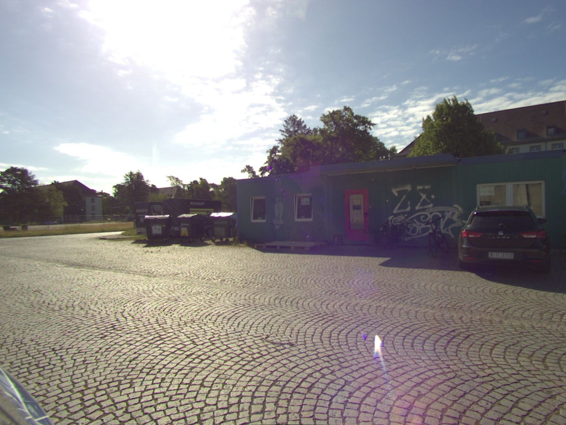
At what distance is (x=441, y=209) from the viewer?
12102mm

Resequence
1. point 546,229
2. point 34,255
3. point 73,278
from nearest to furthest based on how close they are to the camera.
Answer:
point 546,229 → point 73,278 → point 34,255

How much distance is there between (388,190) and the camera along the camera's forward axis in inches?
515

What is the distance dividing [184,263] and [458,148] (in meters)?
30.5

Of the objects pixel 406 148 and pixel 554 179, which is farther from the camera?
pixel 406 148

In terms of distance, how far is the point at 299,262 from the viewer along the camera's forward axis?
392 inches

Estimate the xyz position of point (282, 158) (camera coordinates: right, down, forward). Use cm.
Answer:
(2, -624, 4235)

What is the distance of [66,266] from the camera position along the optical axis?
1231 cm

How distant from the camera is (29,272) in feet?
34.5

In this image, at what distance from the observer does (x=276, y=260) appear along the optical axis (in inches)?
419

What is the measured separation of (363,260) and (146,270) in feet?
20.2

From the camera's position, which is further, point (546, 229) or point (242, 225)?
point (242, 225)

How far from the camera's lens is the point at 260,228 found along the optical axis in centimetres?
1637

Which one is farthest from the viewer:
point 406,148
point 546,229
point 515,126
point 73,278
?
point 406,148

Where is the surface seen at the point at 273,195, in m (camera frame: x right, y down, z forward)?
(-0.42, -0.74, 15.95)

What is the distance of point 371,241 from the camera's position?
13.5 m

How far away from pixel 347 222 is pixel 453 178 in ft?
13.7

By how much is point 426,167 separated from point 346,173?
9.93 feet

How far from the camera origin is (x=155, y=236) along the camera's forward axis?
749 inches

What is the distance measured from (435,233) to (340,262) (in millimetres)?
3015

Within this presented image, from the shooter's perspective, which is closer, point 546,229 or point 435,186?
point 546,229

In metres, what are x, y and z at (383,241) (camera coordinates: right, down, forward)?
(3.70, 1.03, 12.81)

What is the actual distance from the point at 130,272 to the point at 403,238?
29.0 ft
